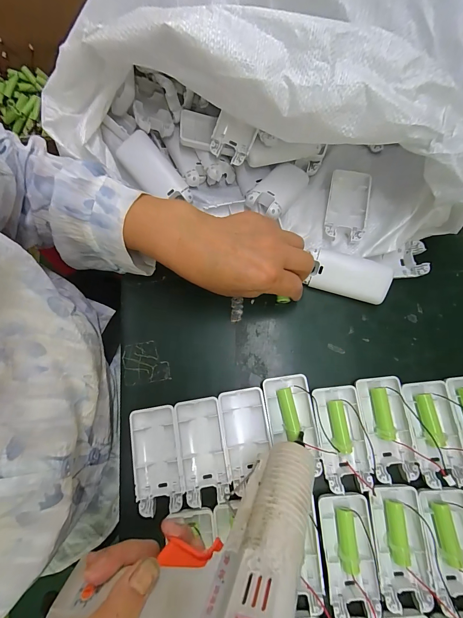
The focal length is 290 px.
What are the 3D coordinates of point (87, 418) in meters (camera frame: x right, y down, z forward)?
(-0.124, 0.094, 0.250)

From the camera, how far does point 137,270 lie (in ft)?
0.990

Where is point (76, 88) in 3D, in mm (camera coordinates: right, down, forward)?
(-148, -210, 278)

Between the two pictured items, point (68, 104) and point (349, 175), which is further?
point (349, 175)

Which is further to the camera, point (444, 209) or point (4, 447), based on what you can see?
point (444, 209)

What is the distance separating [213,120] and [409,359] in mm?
350

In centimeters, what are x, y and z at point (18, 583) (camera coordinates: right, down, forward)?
(-13.8, 17.8, 18.9)

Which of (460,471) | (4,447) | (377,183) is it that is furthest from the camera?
(377,183)

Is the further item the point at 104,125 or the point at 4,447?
the point at 104,125

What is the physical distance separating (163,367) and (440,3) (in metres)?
0.454

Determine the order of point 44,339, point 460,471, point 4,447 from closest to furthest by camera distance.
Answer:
point 4,447 → point 44,339 → point 460,471

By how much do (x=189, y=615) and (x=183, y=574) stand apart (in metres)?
0.025

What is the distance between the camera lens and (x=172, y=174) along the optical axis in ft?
1.135

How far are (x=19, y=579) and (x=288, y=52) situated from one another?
0.428 meters

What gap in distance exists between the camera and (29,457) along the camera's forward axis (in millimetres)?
183

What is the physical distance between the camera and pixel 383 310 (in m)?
0.327

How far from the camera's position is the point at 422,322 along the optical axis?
32.4 centimetres

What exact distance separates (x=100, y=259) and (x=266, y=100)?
219 millimetres

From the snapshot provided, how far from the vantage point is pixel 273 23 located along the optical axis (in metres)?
0.230

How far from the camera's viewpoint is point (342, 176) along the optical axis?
0.355 metres

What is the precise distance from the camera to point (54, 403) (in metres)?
0.210

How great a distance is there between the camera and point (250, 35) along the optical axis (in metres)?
0.232

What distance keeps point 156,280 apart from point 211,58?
0.211 meters
